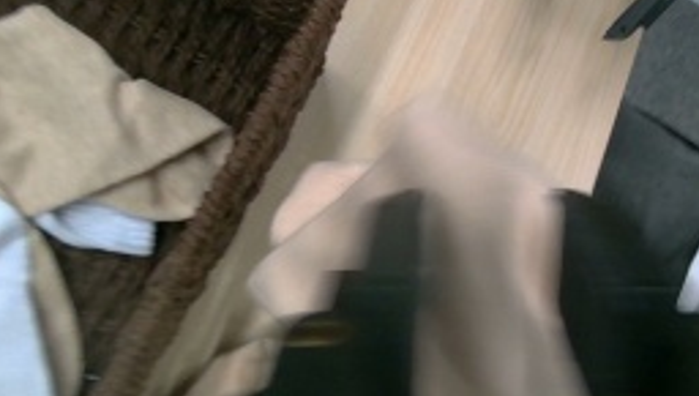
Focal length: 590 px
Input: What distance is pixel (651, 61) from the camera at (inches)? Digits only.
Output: 48.0
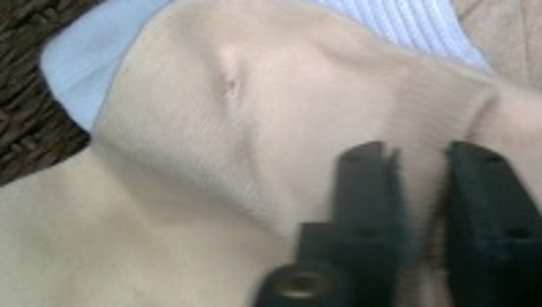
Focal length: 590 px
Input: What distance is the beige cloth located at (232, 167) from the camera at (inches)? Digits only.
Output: 4.7
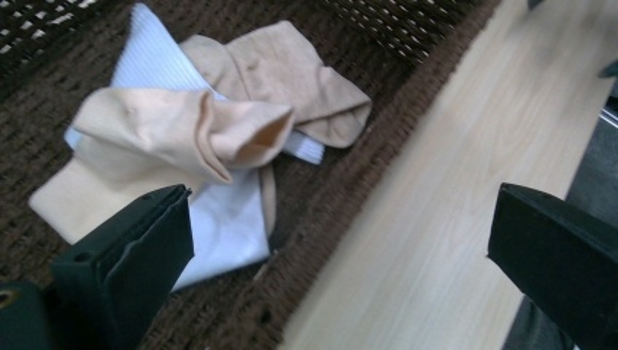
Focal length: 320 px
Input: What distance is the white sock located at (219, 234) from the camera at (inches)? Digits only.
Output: 8.3
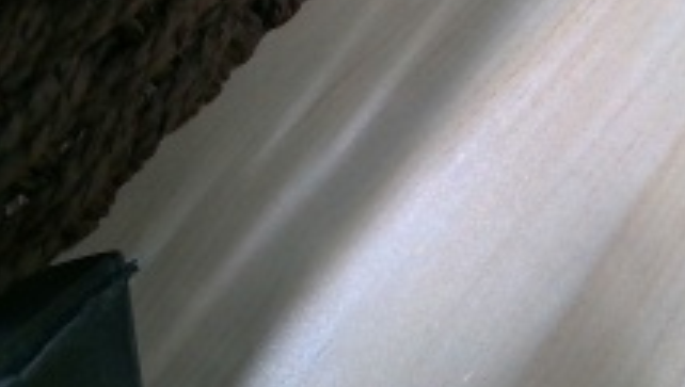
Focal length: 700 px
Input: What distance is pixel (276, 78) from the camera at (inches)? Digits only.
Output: 5.2
